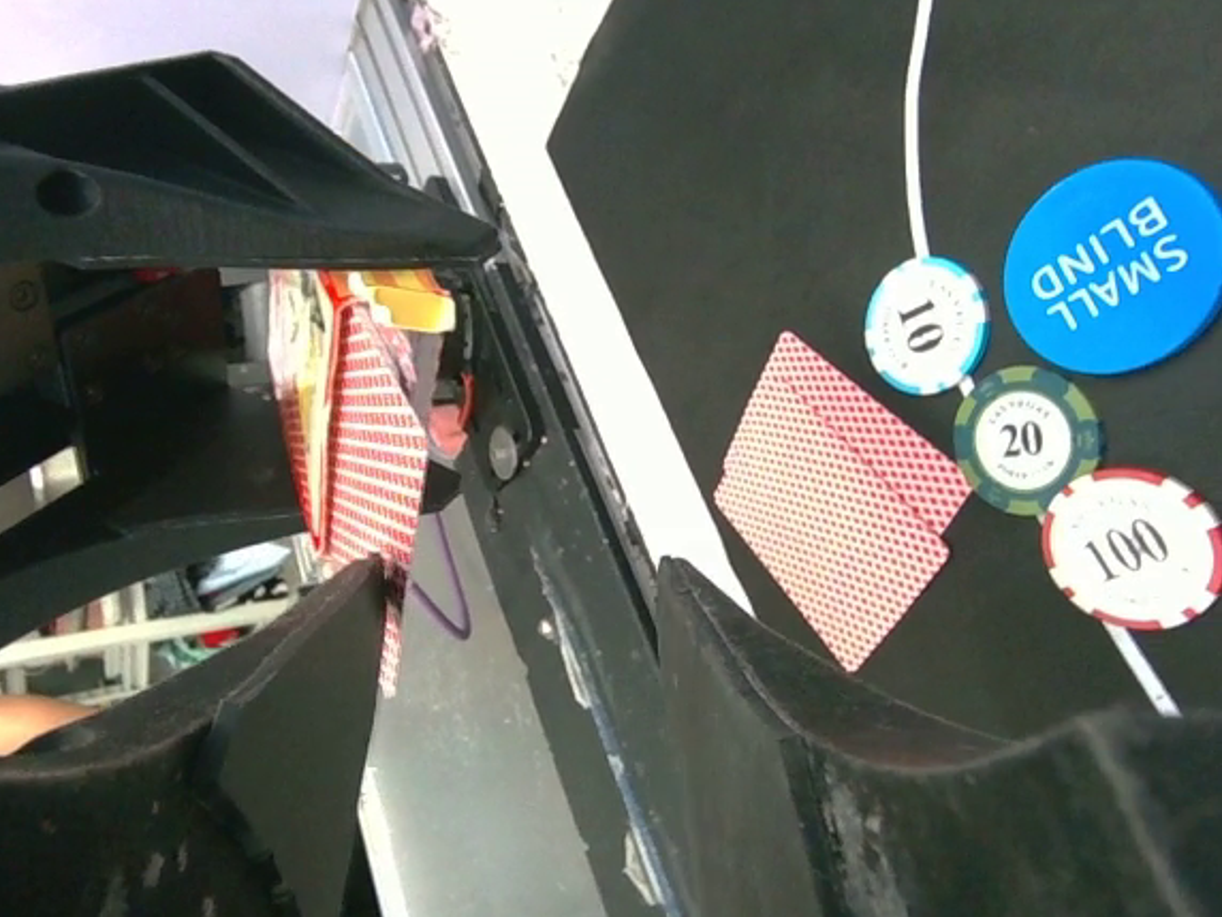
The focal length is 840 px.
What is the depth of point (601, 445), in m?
0.418
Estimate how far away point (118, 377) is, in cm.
20.4
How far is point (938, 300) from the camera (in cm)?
24.1
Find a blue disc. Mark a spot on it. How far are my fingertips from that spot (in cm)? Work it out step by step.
Where the fingertips would meet: at (520, 575), depth ~ 14.9 cm
Blue disc: at (1118, 257), depth ~ 19.6 cm
Ahead = object depth - fingertip depth = 19.6 - 14.9 = 4.7 cm
Right of the fingertips ~ 14.0 cm
Down from the fingertips ~ -6.9 cm
Straight-line distance = sqrt(ahead**2 + right**2 + down**2) = sqrt(4.7**2 + 14.0**2 + (-6.9)**2) = 16.3 cm
